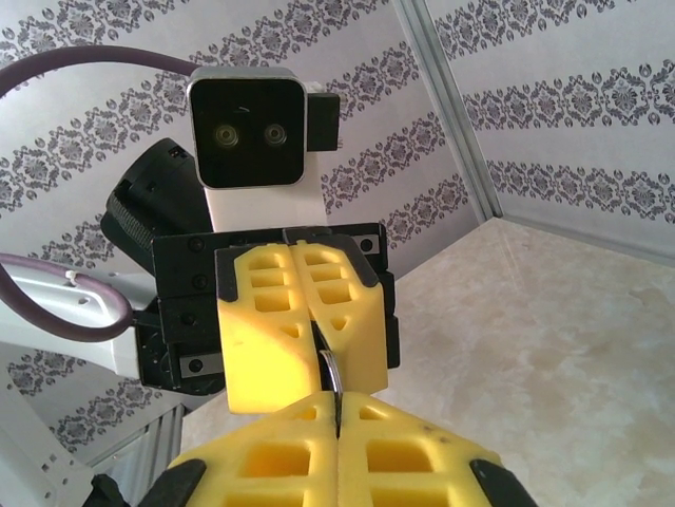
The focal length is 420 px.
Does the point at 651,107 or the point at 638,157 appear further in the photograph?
the point at 638,157

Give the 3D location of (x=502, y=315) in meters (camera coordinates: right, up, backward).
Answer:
(0.230, -0.080, -0.577)

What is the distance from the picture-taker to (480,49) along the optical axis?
0.65 meters

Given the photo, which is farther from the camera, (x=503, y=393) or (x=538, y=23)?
(x=538, y=23)

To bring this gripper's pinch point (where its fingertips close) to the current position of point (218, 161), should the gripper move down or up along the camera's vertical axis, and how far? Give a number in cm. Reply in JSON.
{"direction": "up", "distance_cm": 7.3}

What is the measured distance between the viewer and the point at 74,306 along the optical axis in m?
0.28

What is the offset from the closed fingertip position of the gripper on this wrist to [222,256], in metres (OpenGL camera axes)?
(-0.041, 0.036, -0.052)

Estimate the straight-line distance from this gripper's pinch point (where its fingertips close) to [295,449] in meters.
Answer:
0.02

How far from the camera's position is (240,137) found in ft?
0.53

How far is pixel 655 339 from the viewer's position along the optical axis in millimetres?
434

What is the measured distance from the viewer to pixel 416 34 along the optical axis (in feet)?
2.38

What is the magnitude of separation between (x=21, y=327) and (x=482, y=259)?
0.64 meters

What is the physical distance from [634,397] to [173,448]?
651 mm

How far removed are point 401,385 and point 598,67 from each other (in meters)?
0.46

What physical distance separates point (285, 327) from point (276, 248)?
0.04 m

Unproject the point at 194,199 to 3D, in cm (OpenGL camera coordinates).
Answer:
(-7.9, 3.3, -23.0)

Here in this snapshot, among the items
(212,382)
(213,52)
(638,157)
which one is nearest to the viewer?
(212,382)

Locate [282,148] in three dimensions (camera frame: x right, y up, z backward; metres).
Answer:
(-0.022, 0.044, -0.167)

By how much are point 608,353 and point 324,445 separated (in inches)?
19.12

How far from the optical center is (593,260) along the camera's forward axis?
580 mm

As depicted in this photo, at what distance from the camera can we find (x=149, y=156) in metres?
0.23

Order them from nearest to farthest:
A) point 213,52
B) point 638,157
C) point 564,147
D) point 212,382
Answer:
point 212,382 → point 638,157 → point 564,147 → point 213,52

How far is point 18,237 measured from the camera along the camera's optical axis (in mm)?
643

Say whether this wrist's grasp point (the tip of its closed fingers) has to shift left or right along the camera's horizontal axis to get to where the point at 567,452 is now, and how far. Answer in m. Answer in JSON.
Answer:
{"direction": "right", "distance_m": 0.213}

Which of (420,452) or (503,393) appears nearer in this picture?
(420,452)

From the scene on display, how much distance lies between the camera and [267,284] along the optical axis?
13.4 centimetres

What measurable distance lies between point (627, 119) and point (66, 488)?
0.75 meters
